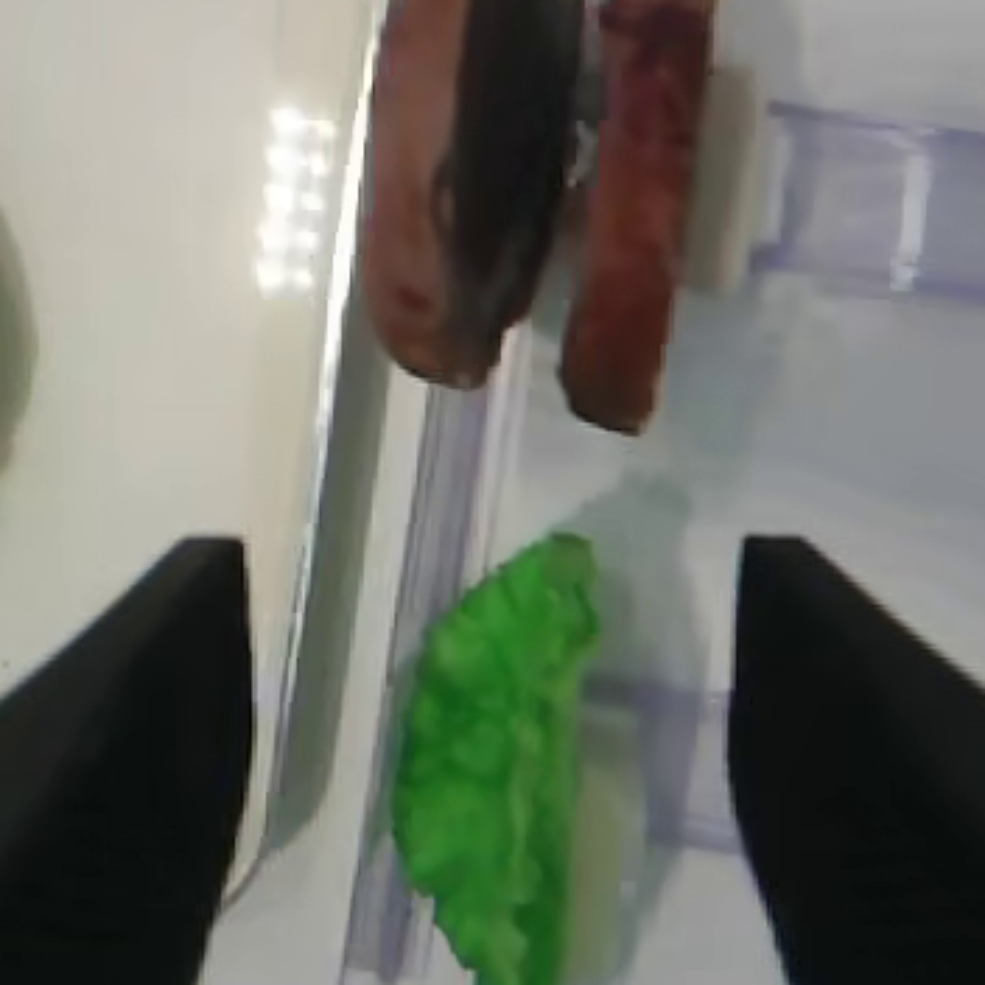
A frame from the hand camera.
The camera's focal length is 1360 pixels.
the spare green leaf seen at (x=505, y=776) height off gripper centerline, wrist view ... 4.6 inches down
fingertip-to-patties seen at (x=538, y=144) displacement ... 0.4 inches right / 0.4 inches up / 5.5 inches forward
